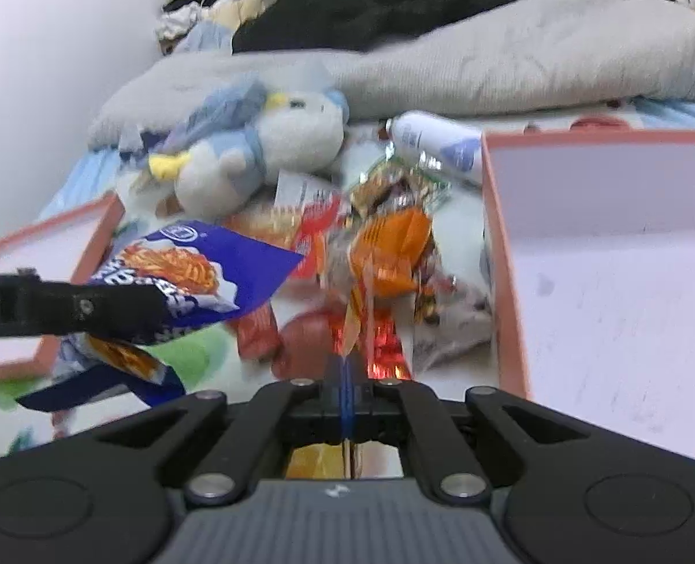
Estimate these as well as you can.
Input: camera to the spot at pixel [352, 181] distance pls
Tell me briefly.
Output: 51 cm or so.
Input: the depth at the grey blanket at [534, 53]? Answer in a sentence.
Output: That's 52 cm.
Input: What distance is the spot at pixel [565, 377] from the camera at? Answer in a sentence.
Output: That's 28 cm.
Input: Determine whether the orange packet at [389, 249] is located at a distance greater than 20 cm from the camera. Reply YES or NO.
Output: YES.
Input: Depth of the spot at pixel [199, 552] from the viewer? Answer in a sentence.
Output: That's 4 cm.
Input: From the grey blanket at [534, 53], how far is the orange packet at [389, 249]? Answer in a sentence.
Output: It's about 42 cm.
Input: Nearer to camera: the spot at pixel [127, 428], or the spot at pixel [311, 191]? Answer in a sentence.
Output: The spot at pixel [127, 428] is the nearer one.
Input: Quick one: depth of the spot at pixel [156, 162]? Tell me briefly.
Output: Roughly 46 cm from the viewpoint.
